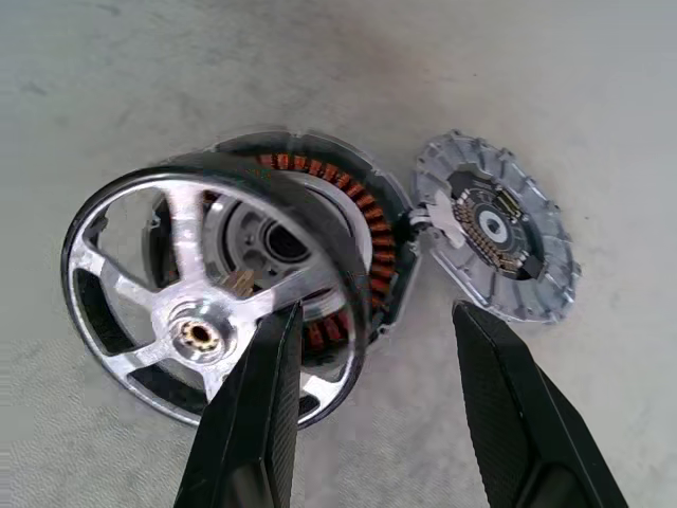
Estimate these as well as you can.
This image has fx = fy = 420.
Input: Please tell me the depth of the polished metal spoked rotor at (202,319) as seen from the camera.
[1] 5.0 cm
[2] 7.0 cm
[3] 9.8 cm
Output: 3
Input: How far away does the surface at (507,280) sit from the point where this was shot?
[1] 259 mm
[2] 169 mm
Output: 2
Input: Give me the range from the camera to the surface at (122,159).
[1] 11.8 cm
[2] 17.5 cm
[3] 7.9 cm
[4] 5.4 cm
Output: 2
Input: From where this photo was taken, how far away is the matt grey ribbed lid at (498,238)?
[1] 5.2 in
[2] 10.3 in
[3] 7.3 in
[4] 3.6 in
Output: 3
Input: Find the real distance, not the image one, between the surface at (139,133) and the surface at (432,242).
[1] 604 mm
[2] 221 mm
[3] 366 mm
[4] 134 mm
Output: 4
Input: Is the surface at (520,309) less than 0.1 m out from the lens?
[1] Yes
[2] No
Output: 2
